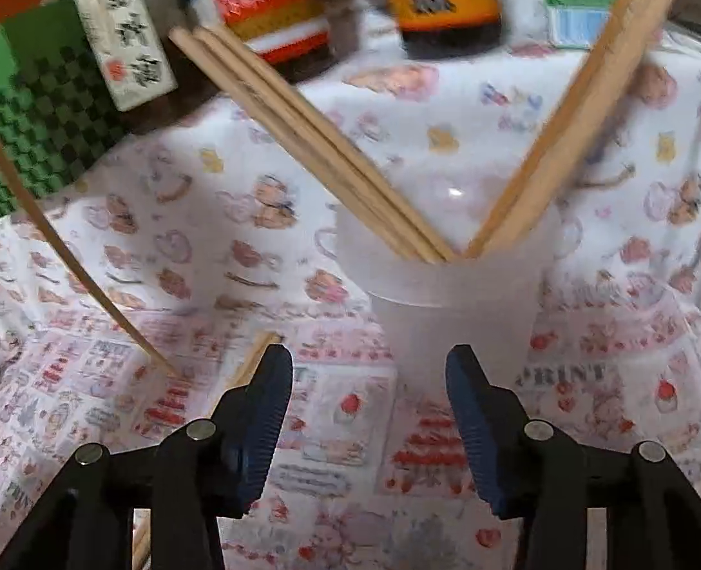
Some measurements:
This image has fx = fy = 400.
Q: Say which is nearer to the lens: the surface at (279,247) or the cup at (449,307). Tell me briefly.
A: Should be the cup at (449,307).
Q: Of the surface at (596,274) and the surface at (136,289), which has the smaller depth? Tell me briefly.
A: It looks like the surface at (596,274) is nearer.
Q: How far is the surface at (507,175) from me, looking through this camera? Tell me briefly.
A: Depth: 186mm.
Q: Depth of the surface at (526,106) from the viewer? Tell me briefly.
A: I'd say 161mm.
Q: Estimate how far the cup at (449,307) lies from the surface at (526,106) in the physical scene. Tell me briefly.
A: They're about 108mm apart.
Q: Report the depth value at the surface at (127,166). Tell me briefly.
A: Its depth is about 229mm.
Q: How far is the surface at (417,136) from me, looking through this camera? Tell me briefly.
A: Approximately 187mm.
Q: What's the length of the vector from the surface at (596,274) to the surface at (507,175)? Tell me briefly.
A: About 104mm.
